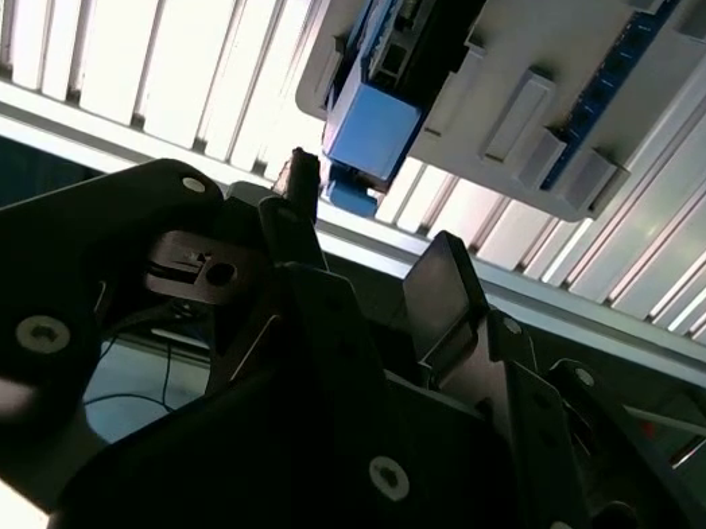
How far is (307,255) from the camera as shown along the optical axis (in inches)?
4.32

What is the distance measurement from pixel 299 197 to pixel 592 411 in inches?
3.15

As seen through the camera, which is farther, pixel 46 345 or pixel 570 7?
pixel 570 7

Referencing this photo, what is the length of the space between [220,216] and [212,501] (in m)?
0.064

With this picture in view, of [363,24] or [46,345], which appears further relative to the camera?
[363,24]

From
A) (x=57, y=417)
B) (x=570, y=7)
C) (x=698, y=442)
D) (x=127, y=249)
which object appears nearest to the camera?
(x=57, y=417)

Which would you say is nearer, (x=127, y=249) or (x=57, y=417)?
(x=57, y=417)

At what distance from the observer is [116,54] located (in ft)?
0.993

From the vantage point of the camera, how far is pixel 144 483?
5.9cm

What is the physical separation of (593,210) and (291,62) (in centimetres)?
20.4

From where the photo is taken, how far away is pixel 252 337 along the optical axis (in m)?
0.098

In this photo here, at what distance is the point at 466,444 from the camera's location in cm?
8.8

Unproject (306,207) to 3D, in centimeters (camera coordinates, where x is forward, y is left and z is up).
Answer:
(12.6, 1.1, 1.3)

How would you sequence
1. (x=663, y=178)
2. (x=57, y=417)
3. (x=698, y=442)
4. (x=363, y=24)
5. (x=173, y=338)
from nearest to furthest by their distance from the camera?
(x=57, y=417) → (x=363, y=24) → (x=663, y=178) → (x=173, y=338) → (x=698, y=442)

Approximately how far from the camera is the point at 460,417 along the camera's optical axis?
9.3 cm

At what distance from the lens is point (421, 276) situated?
0.521ft

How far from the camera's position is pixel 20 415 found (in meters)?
0.062

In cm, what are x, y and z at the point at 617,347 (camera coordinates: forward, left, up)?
(43.0, -21.0, -6.6)

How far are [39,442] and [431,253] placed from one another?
11.6 cm

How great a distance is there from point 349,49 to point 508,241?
0.177 meters

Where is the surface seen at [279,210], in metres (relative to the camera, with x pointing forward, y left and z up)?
(0.117, 0.016, 0.012)

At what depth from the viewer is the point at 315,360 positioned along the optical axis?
0.078m

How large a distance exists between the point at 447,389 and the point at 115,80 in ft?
0.938
